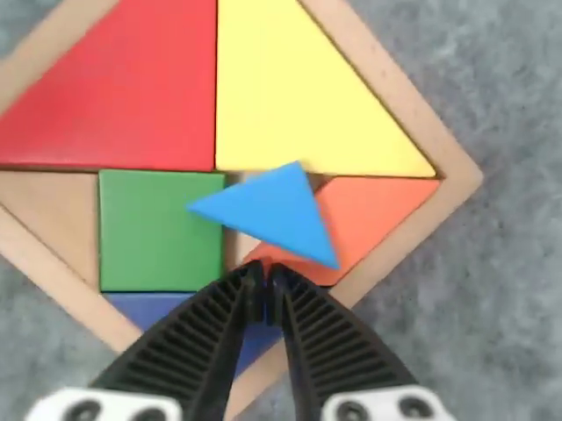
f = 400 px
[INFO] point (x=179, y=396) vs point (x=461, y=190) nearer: point (x=179, y=396)
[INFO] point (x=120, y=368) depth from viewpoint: 8.2 centimetres
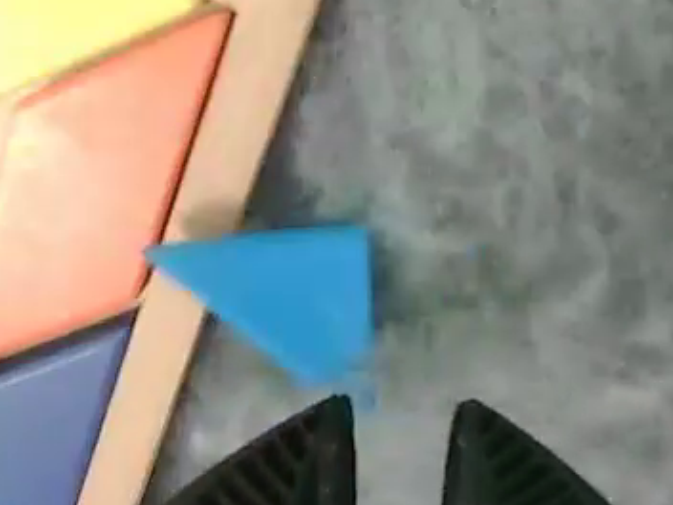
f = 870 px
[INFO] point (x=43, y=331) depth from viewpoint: 14.9 centimetres
